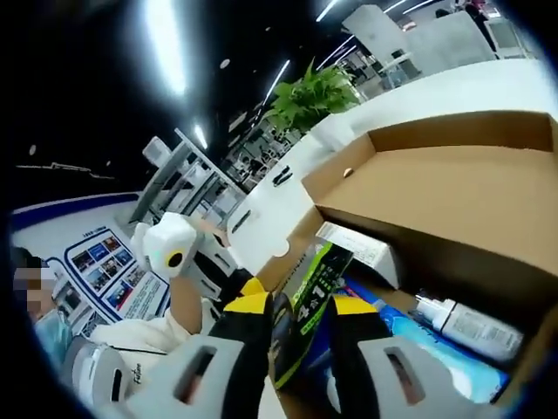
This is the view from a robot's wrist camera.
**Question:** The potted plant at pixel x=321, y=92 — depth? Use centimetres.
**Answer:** Roughly 51.2 cm

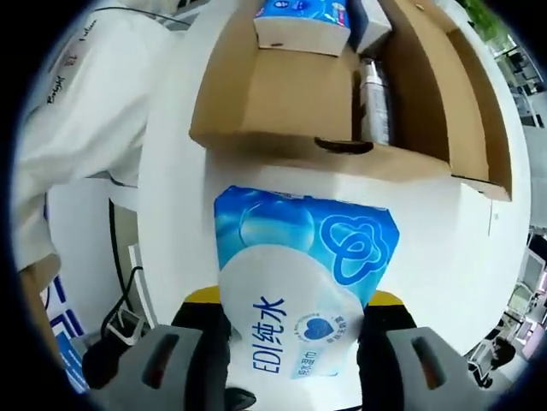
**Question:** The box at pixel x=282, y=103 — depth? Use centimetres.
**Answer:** Roughly 15.5 cm

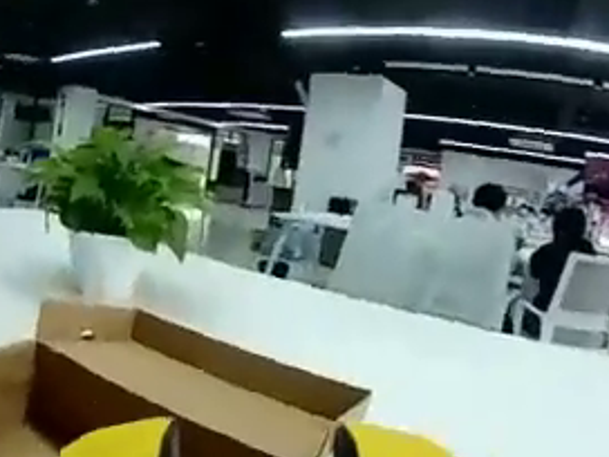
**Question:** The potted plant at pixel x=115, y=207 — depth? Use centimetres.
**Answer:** Roughly 79.0 cm

